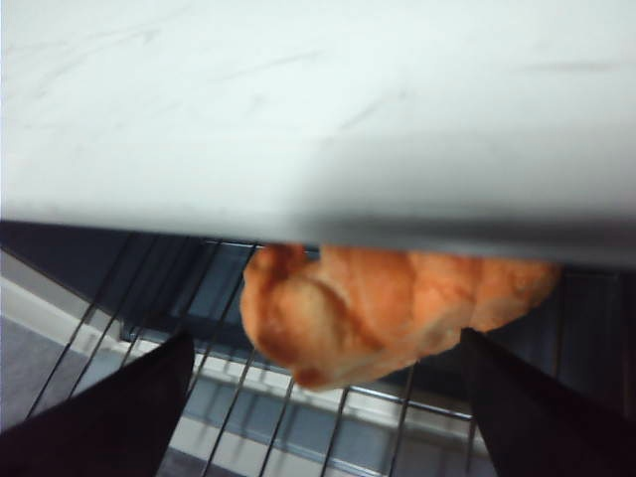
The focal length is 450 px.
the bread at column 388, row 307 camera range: 136 millimeters
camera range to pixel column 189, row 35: 93 millimeters
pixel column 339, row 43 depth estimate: 70 millimeters
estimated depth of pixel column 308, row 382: 148 millimeters
